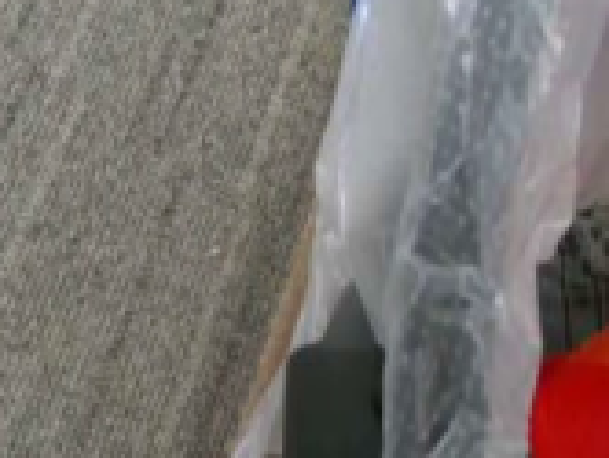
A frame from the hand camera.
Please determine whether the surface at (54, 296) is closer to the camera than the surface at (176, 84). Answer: yes
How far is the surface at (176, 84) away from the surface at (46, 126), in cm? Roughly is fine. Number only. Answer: 8
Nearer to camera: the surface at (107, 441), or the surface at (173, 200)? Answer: surface at (107, 441)
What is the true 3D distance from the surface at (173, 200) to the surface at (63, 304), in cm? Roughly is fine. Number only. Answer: 8
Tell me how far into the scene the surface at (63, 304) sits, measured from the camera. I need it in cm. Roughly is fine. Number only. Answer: 40
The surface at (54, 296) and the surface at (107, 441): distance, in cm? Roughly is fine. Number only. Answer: 7
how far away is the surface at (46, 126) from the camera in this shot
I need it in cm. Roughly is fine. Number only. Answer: 44
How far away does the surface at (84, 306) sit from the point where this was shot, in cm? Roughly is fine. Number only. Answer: 40
